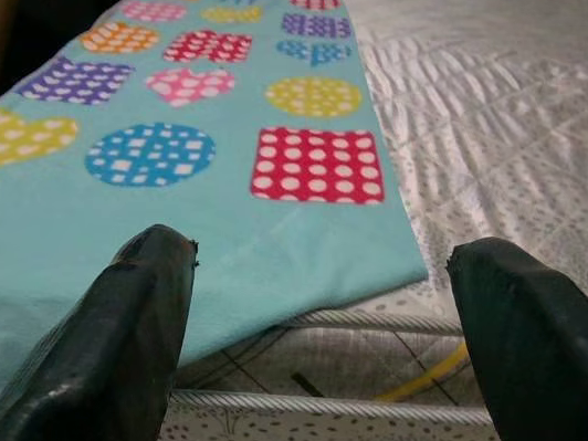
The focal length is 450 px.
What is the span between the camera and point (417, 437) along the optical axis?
0.361m

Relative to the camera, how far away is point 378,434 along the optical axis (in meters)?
0.363

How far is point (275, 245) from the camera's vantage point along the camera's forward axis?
383 mm

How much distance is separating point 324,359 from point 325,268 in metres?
0.073

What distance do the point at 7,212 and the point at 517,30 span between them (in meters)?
0.999

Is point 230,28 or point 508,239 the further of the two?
point 230,28

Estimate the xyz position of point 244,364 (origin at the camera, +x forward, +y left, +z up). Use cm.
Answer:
(32.7, 3.6, -10.5)

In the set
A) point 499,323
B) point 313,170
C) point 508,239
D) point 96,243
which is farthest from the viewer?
point 313,170

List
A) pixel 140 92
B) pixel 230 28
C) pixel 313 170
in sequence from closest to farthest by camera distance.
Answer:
pixel 313 170
pixel 140 92
pixel 230 28

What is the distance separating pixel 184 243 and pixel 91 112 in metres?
0.529

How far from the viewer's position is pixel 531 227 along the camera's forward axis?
1.426ft

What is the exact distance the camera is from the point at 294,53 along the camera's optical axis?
0.761m

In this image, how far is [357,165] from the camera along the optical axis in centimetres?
49.9

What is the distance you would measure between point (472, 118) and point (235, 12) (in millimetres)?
539

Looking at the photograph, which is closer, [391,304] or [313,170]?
[391,304]

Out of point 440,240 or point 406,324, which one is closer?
point 406,324

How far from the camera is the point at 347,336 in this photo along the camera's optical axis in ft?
1.067

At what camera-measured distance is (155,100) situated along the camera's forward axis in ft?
1.941

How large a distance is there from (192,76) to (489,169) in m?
0.425

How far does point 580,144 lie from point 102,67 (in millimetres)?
665

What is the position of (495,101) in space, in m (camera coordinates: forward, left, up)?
(0.665, -0.296, 0.175)

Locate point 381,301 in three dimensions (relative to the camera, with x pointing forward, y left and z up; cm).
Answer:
(34.9, -6.8, -6.3)

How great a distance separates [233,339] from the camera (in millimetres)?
308
